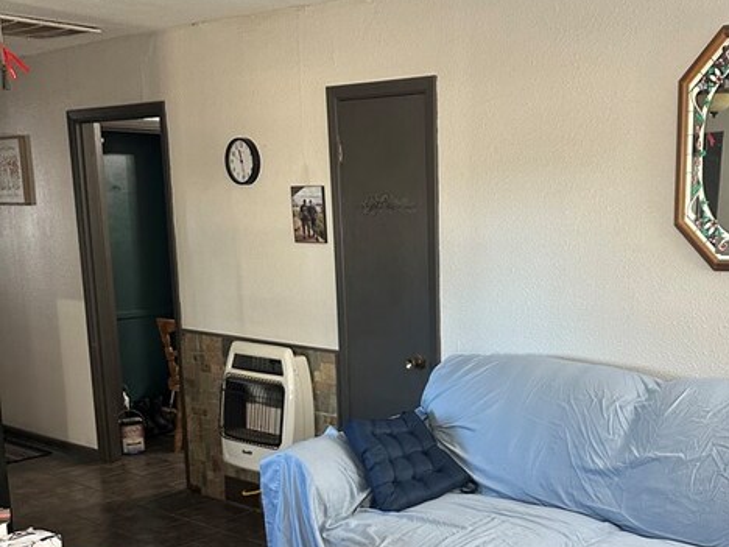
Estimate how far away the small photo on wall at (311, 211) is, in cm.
432.4
